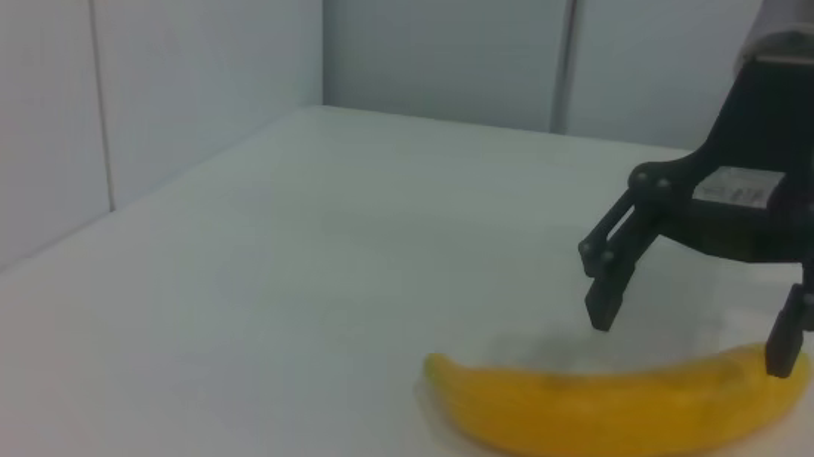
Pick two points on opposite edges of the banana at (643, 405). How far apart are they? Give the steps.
True size ≈ 16.5 cm
Endpoints: (443, 411), (796, 402)
Size in the image = √((796 - 443)² + (411 - 402)²) = 353 px
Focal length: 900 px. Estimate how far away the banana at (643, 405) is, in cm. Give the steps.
Depth = focal length × true size / size in the image = 900 × 16.5 / 353 = 42.1 cm
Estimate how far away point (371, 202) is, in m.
0.679
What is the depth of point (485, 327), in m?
0.500
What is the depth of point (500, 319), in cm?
50.8
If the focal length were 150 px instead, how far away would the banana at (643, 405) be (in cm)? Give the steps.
Depth = focal length × true size / size in the image = 150 × 16.5 / 353 = 7.0 cm
